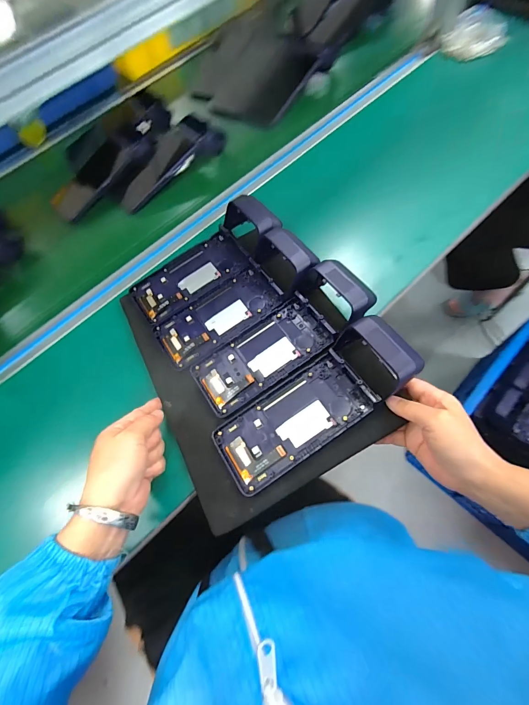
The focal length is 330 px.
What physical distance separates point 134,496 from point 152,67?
0.961 m

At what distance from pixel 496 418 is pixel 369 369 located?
495mm

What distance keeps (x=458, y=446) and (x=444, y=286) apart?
1028 millimetres

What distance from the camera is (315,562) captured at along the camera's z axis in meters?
0.244

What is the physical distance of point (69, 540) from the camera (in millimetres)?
256

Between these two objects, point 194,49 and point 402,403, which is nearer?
point 402,403

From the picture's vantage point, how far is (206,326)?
0.423m

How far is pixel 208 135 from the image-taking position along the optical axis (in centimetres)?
57.1

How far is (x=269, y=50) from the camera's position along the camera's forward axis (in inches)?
32.19

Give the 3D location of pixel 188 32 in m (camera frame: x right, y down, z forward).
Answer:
(-0.183, -0.772, 0.789)

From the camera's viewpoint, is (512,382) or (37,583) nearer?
(37,583)

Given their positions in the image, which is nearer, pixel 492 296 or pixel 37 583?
pixel 37 583

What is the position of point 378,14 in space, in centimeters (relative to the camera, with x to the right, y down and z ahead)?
(26.6, -78.8, 76.3)

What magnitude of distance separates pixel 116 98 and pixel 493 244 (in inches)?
41.09

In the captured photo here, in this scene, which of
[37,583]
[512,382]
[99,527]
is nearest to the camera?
[37,583]

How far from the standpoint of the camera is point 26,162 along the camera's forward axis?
0.700 meters

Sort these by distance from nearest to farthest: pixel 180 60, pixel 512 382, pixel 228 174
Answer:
pixel 228 174
pixel 512 382
pixel 180 60

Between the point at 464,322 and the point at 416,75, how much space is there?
82.1 centimetres

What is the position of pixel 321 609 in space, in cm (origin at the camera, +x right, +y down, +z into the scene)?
(3.6, 16.2, 20.6)

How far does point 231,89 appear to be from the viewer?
86.4cm

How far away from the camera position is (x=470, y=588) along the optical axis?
0.194 m

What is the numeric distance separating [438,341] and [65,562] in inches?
50.49

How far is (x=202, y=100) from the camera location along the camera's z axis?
2.270 ft
